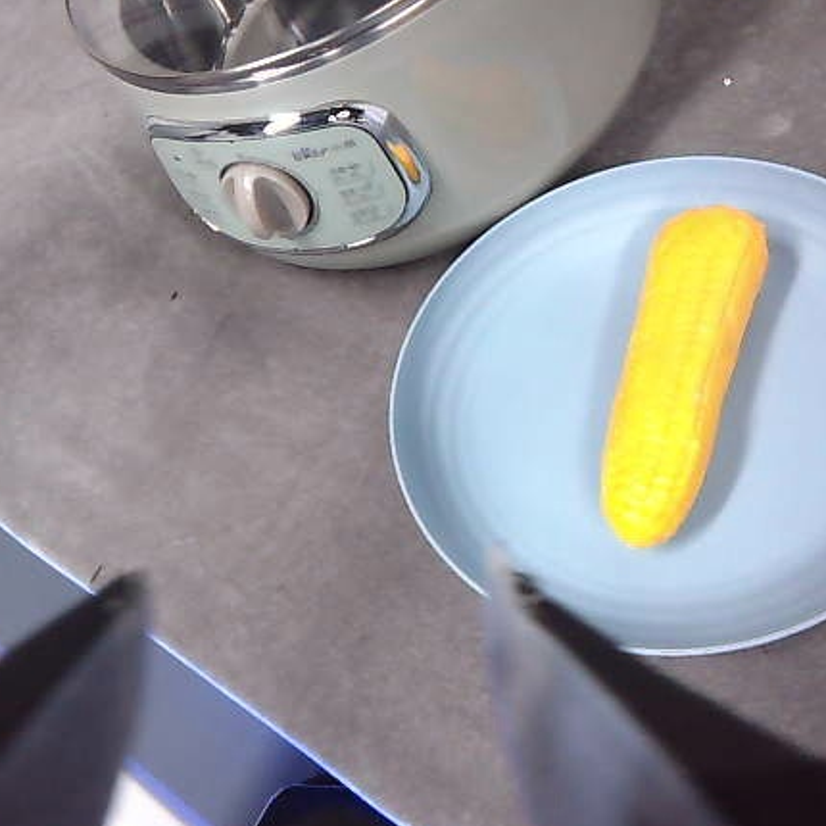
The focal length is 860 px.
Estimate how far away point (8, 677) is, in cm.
9.3
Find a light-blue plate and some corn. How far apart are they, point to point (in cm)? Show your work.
Light-blue plate: at (803, 519), depth: about 29.5 cm
Corn: at (711, 252), depth: about 31.3 cm
Offset in the image plane: about 9.7 cm
Depth offset = 31.3 - 29.5 = 1.8 cm
Distance = sqrt(offset in the image plane^2 + depth offset^2) = sqrt(9.7^2 + 1.8^2) = 9.9 cm
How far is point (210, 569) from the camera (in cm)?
39.1
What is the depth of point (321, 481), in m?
0.387
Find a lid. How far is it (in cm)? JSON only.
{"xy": [168, 25], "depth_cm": 42.1}
